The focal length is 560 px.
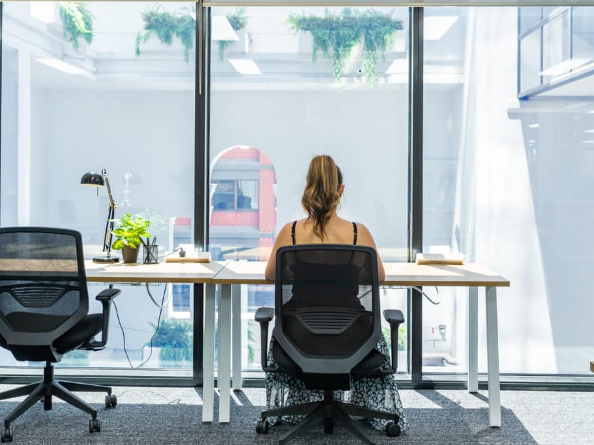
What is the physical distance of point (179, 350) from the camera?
12.2 ft

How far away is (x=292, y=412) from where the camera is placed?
2.67 metres

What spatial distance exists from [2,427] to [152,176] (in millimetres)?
1683

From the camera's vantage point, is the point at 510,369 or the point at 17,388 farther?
the point at 510,369

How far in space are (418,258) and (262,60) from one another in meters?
1.64

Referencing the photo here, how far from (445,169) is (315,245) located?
1662 mm

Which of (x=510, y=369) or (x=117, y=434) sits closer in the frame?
(x=117, y=434)

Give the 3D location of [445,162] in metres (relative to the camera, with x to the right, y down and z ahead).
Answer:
(0.97, -0.39, 3.63)

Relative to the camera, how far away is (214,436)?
2739mm

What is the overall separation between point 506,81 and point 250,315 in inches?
89.3

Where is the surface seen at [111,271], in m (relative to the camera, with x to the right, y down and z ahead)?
(-1.00, 0.26, 3.05)

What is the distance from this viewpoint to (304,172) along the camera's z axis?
3.70m

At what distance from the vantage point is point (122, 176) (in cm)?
374

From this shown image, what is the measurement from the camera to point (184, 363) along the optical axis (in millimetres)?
3723

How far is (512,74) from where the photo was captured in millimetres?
3609

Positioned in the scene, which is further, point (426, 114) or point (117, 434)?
point (426, 114)

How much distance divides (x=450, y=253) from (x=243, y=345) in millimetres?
1490

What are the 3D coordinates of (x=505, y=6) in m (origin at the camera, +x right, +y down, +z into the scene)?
(1.32, -1.37, 3.52)

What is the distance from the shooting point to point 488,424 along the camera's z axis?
2.90 metres

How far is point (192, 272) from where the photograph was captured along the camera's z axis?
3.08m

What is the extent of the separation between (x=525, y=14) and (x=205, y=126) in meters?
2.19
